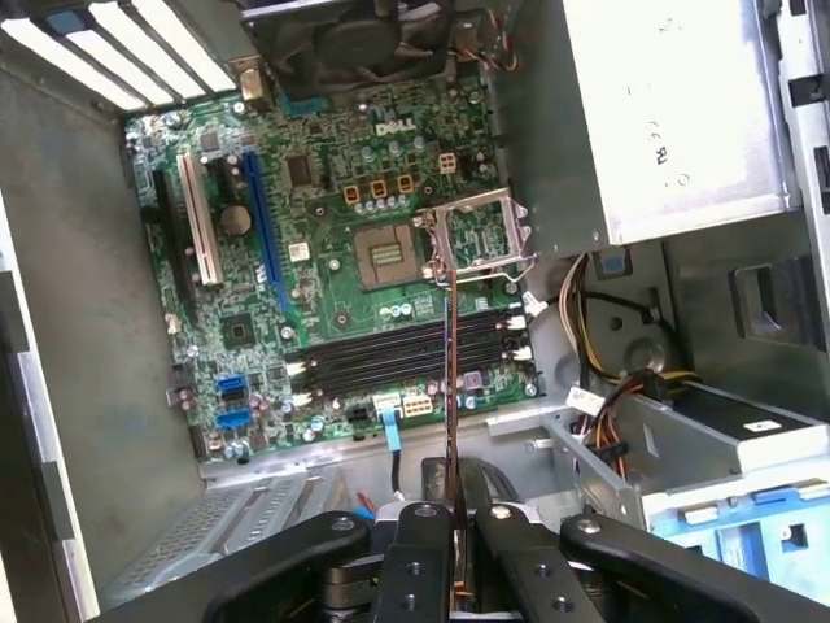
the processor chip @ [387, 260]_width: 39 millimeters
